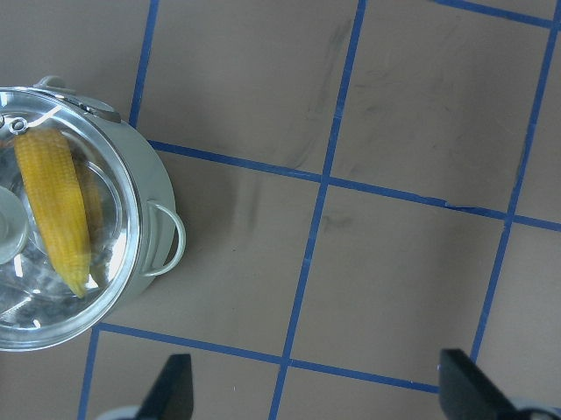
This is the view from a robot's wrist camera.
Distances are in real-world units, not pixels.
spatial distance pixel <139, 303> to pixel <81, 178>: 0.18 meters.
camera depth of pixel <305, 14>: 0.49 meters.
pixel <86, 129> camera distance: 0.37 meters.
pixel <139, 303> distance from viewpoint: 0.51 meters.
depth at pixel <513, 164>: 0.50 meters.
